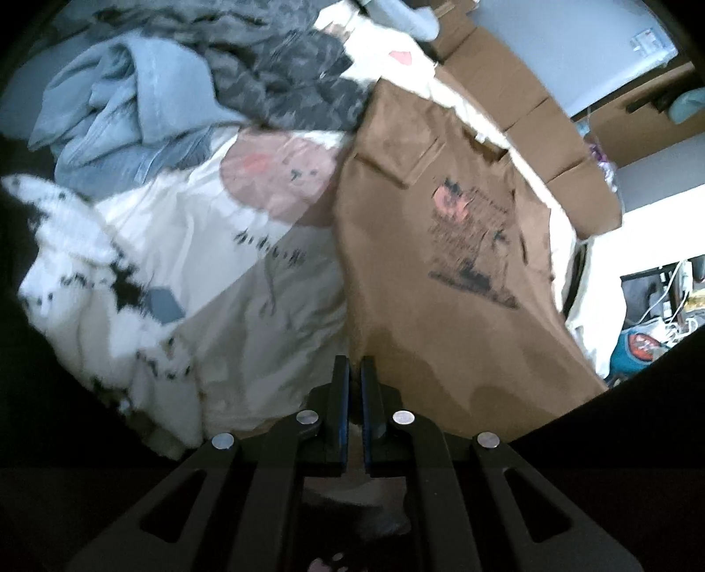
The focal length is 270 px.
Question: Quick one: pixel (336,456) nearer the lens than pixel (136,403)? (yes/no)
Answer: Yes.

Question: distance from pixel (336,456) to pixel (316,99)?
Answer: Just about 45.8 centimeters.

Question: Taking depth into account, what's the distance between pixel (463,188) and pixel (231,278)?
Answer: That's roughly 42.7 centimeters.

